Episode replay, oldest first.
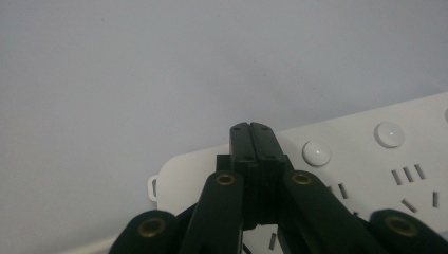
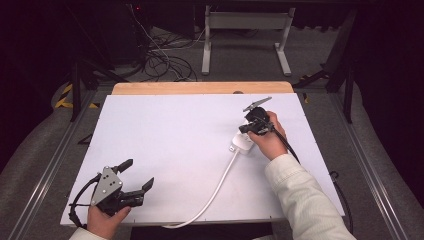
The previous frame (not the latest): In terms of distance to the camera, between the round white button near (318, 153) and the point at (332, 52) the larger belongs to the point at (332, 52).
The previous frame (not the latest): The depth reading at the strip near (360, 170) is 12.0 cm.
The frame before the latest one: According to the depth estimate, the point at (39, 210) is 15.0 cm from the camera.
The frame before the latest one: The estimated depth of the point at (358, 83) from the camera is 17.2 cm.
